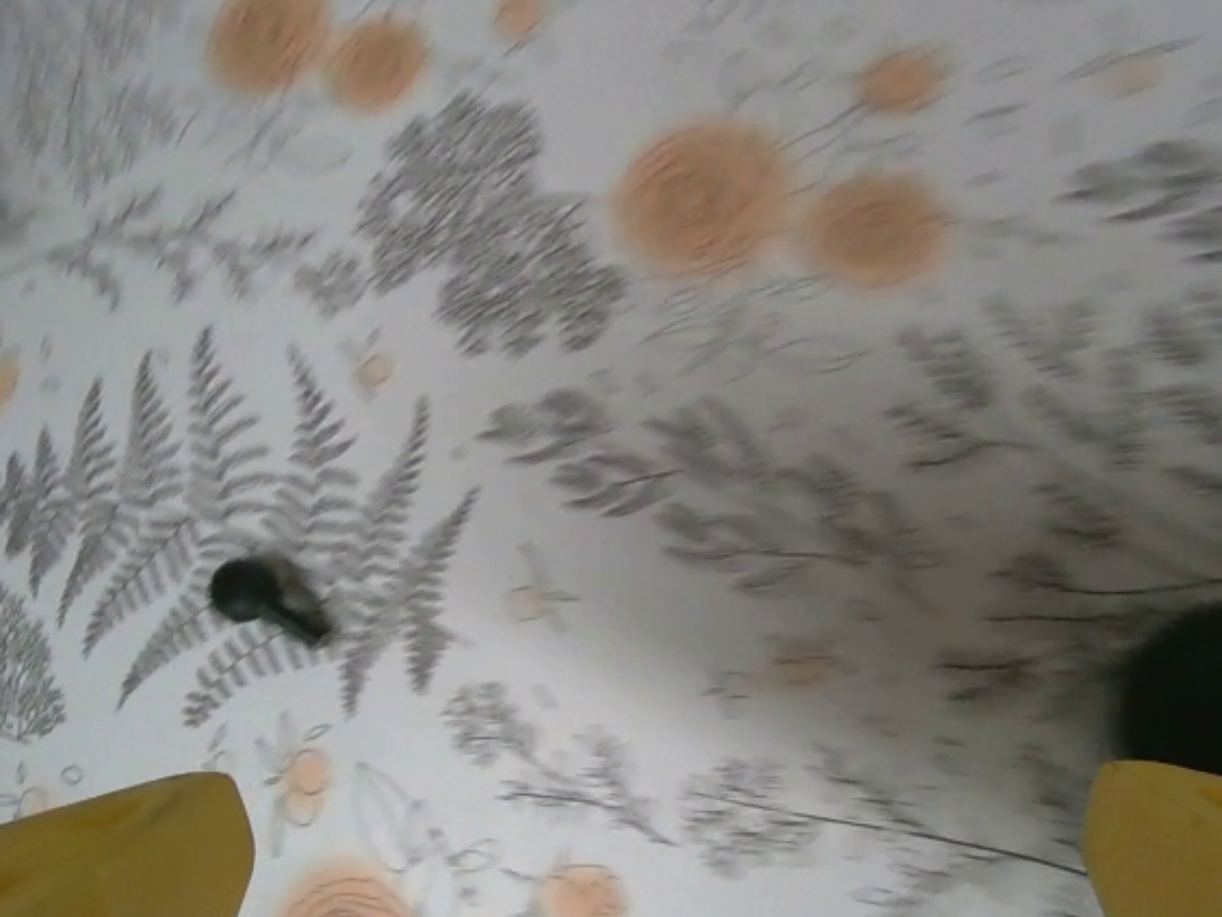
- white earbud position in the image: White earbud not visible
